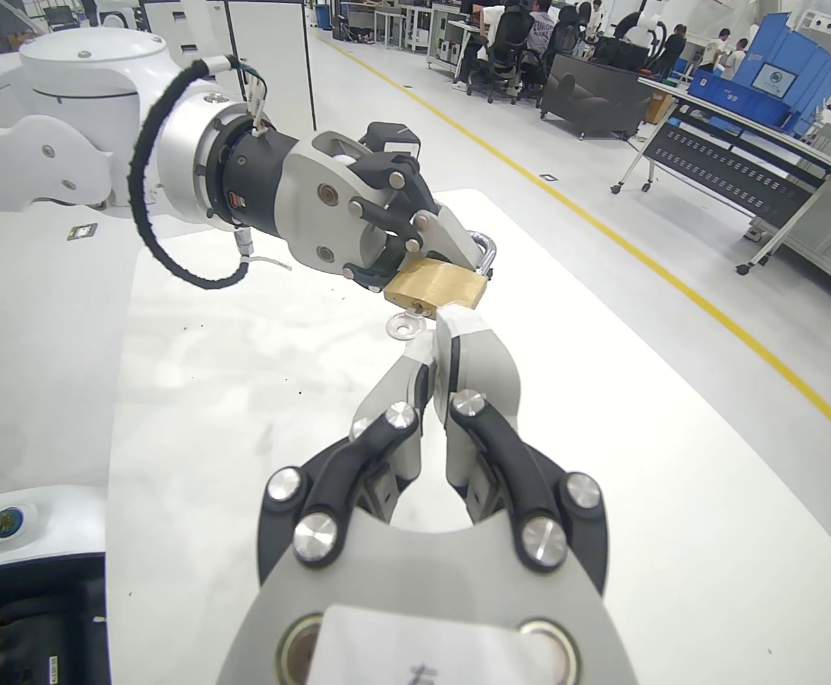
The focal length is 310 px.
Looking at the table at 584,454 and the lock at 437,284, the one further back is the table.
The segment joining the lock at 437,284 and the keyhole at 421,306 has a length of 1.4 cm.
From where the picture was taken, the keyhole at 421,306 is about 16.3 cm away.
